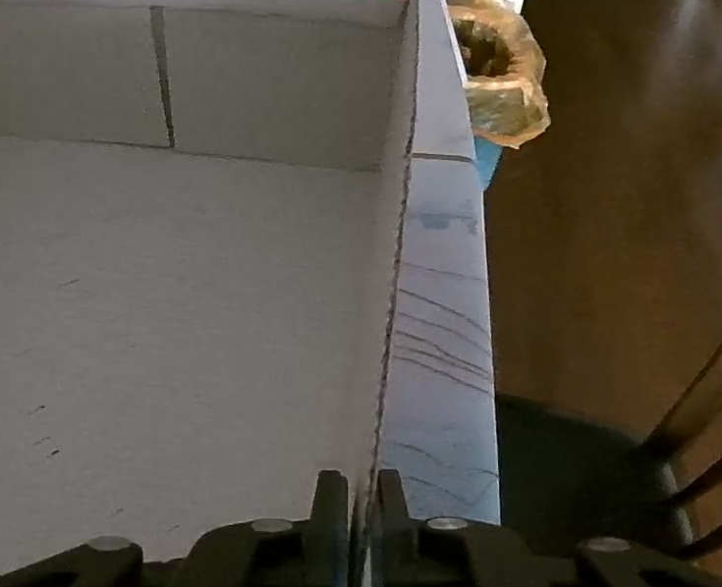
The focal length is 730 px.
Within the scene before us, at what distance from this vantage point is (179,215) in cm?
30.6

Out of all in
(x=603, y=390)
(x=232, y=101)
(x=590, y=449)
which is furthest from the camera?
(x=603, y=390)

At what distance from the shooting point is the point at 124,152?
0.329m

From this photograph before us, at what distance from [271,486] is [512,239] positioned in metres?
1.141

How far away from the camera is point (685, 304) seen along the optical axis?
4.109ft

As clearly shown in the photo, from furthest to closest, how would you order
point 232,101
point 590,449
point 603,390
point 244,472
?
point 603,390
point 590,449
point 232,101
point 244,472

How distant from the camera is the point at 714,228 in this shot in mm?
1390

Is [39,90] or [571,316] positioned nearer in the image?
[39,90]

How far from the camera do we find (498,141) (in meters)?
1.275

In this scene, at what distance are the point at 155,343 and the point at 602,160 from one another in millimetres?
1383

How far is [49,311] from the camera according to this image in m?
0.273

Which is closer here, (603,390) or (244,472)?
(244,472)

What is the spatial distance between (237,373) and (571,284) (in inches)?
42.68

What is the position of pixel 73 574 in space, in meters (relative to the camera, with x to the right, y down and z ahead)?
(-0.033, 0.032, 0.076)

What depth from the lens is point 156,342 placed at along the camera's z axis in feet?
0.880

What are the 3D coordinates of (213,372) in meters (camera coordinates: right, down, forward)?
(-0.053, 0.028, 0.262)

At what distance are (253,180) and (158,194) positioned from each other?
4.3cm

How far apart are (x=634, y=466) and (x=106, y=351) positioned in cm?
57.4

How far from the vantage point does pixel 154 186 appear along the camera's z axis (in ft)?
1.041

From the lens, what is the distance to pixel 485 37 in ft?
4.188

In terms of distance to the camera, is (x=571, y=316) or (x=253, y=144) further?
(x=571, y=316)

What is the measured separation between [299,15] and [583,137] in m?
1.380

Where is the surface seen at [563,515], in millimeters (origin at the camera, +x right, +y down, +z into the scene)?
(189, 207, 647)
